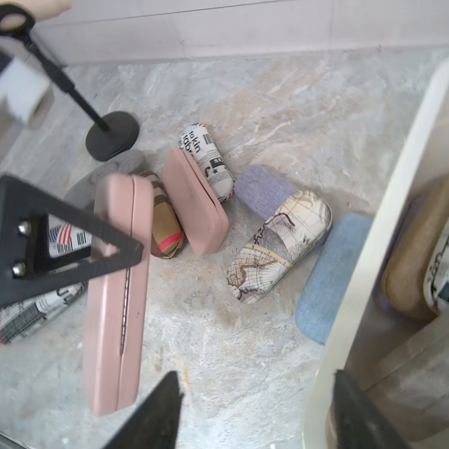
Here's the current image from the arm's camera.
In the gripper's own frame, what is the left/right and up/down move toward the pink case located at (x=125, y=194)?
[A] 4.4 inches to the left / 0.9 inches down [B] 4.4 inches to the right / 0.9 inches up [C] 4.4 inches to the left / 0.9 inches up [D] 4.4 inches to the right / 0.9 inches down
C
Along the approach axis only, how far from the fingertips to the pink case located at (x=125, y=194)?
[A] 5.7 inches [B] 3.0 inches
A
